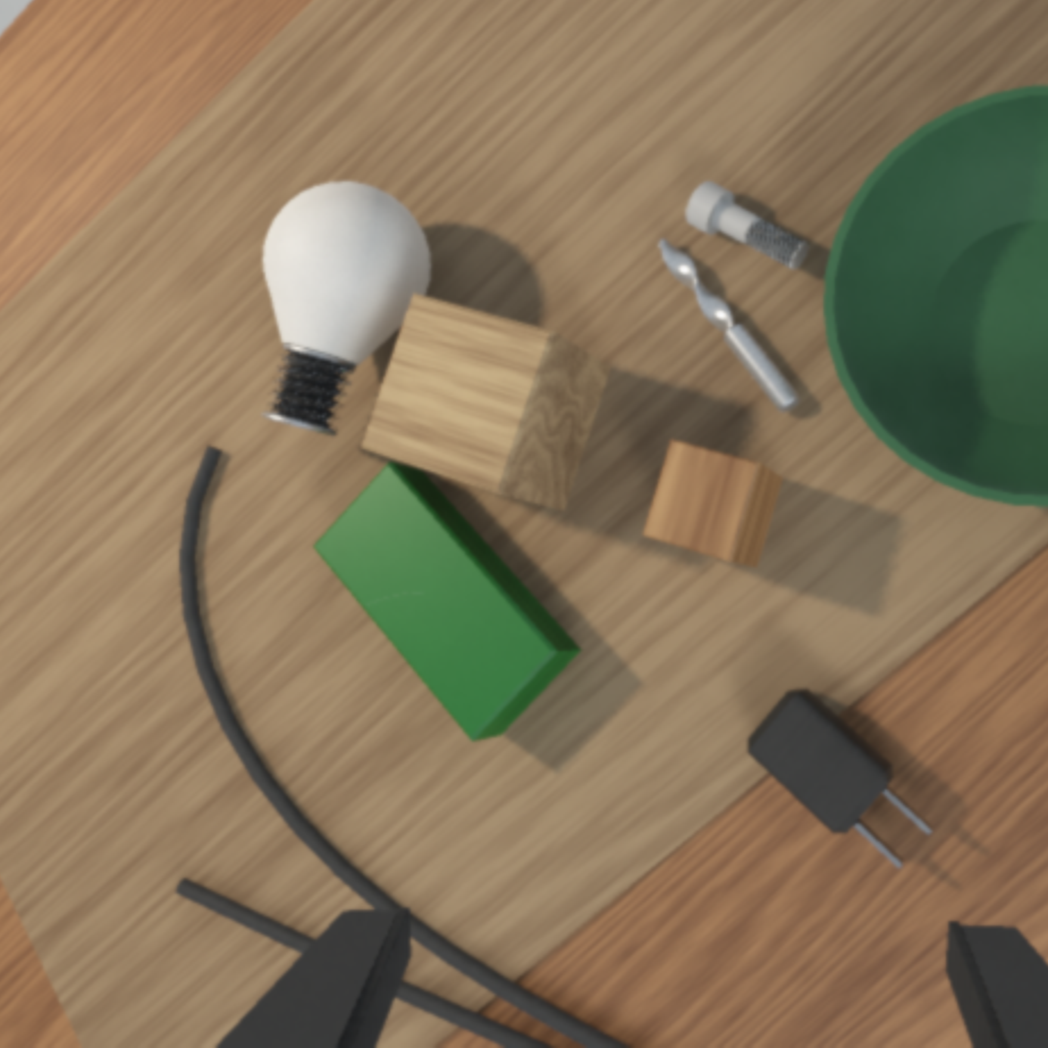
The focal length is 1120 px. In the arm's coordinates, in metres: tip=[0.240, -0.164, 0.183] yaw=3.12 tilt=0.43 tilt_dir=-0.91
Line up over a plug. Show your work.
Plug: pixel (826, 765)
Going straight down, the gripper lands at: (883, 748)
Gap right in the picture ≈ -0.014 m
Gap up in the picture ≈ -0.004 m
Picture right, in the arm's axes = (cos(yaw), sin(yaw)) = (cos(3.12), sin(3.12)) = (-1.000, 0.022)
Picture up, in the arm's axes = (-sin(yaw), cos(yaw)) = (-0.022, -1.000)
Move = gap right × picture right + gap up × picture up = -0.014 × (-1.000, 0.022) + (-0.004) × (-0.022, -1.000) = (0.014, 0.004) m
New position = tip + move = (0.240, -0.164) + (0.014, 0.004) = (0.254, -0.160) m
Distance to move = √(0.014² + 0.004²) = 0.015 m
Lined up before the move (within 0.02 m)? 0.015 < 0.02, so yes
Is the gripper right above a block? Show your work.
Block: pixel (713, 504)
Going straight down, the gripper lands at: (883, 748)
Gap right in the picture ≈ -0.045 m
Gap up in the picture ≈ 0.069 m
Picture right, in the arm's axes = (cos(yaw), sin(yaw)) = (cos(3.12), sin(3.12)) = (-1.000, 0.022)
Picture up, in the arm's axes = (-sin(yaw), cos(yaw)) = (-0.022, -1.000)
Move = gap right × picture right + gap up × picture up = -0.045 × (-1.000, 0.022) + 0.069 × (-0.022, -1.000) = (0.043, -0.070) m
New position = tip + move = (0.240, -0.164) + (0.043, -0.070) = (0.283, -0.234) m
Distance to move = √(0.043² + (-0.070)²) = 0.082 m
Lined up (within 0.02 m)? 0.082 ≥ 0.02, so no
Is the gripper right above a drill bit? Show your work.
Drill bit: pixel (733, 332)
Going straight down, the gripper lands at: (883, 748)
Gap right in the picture ≈ -0.046 m
Gap up in the picture ≈ 0.128 m
Picture right, in the arm's axes = (cos(yaw), sin(yaw)) = (cos(3.12), sin(3.12)) = (-1.000, 0.022)
Picture up, in the arm's axes = (-sin(yaw), cos(yaw)) = (-0.022, -1.000)
Move = gap right × picture right + gap up × picture up = -0.046 × (-1.000, 0.022) + 0.128 × (-0.022, -1.000) = (0.043, -0.129) m
New position = tip + move = (0.240, -0.164) + (0.043, -0.129) = (0.283, -0.293) m
Distance to move = √(0.043² + (-0.129)²) = 0.136 m
Lined up (within 0.02 m)? 0.136 ≥ 0.02, so no
